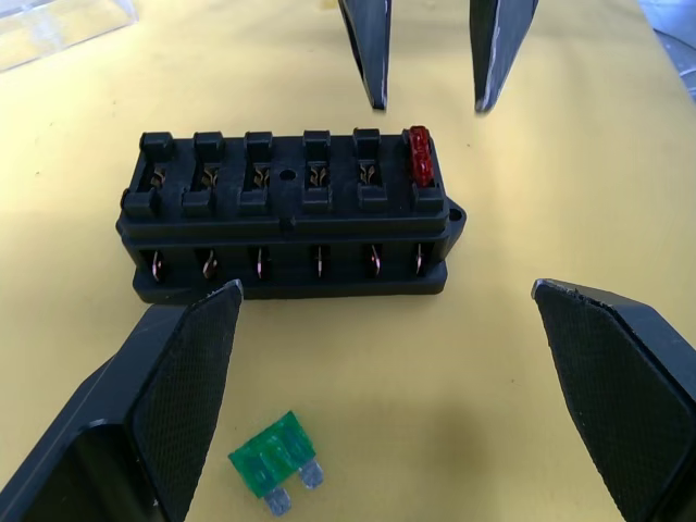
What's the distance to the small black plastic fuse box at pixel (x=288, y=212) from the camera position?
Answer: Close to 0.120 m.
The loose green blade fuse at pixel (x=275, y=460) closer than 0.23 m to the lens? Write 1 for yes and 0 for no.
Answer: 1
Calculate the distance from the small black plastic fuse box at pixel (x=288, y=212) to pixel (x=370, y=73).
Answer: Roughly 0.042 m in a straight line.
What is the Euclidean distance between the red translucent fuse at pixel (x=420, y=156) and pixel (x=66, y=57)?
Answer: Close to 0.199 m.
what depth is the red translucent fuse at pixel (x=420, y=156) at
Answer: It's 0.123 m away.
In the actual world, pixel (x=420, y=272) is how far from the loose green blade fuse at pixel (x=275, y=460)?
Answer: Around 0.065 m.
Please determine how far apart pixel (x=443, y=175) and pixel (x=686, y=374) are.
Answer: The distance is about 0.111 m.
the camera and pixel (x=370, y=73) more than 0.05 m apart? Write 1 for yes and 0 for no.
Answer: 1
